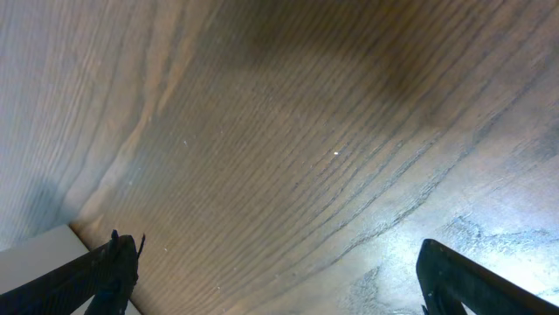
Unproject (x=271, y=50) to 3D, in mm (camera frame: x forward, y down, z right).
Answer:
(166, -62, -3)

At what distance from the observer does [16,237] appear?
385mm

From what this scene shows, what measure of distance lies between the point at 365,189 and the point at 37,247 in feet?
1.060

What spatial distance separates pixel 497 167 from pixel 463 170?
14 millimetres

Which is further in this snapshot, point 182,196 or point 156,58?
point 182,196

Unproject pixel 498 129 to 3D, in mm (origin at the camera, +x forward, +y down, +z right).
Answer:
(129, -12, 102)

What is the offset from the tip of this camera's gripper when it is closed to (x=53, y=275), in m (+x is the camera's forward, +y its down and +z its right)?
(-0.030, -0.007, -0.052)

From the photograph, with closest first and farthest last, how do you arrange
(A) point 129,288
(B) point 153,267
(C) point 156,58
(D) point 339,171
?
1. (A) point 129,288
2. (D) point 339,171
3. (C) point 156,58
4. (B) point 153,267

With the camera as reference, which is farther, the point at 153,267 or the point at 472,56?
the point at 153,267

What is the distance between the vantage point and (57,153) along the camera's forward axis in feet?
0.955

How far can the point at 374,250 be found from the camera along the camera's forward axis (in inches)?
6.67

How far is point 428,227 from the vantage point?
0.502 ft

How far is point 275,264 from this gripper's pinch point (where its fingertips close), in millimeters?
117

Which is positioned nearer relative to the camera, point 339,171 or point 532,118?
point 532,118

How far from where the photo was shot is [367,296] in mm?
179

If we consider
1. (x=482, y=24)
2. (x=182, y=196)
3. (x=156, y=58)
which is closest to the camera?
(x=482, y=24)

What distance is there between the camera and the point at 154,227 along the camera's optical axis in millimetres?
252

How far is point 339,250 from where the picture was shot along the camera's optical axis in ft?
0.589

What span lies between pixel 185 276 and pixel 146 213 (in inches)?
2.60

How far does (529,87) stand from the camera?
12.1 cm

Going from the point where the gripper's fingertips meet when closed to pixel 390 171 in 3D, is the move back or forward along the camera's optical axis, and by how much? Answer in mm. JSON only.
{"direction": "forward", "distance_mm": 59}

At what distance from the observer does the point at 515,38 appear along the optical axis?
11.9cm

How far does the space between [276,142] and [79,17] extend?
0.198 m

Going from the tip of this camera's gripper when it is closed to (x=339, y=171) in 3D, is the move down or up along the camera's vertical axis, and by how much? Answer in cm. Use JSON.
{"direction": "up", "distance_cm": 2.6}

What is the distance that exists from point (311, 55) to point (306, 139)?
4.8 cm

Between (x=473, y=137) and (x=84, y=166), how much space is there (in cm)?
31.7

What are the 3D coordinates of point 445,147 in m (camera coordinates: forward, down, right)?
(0.140, -0.004, 0.084)
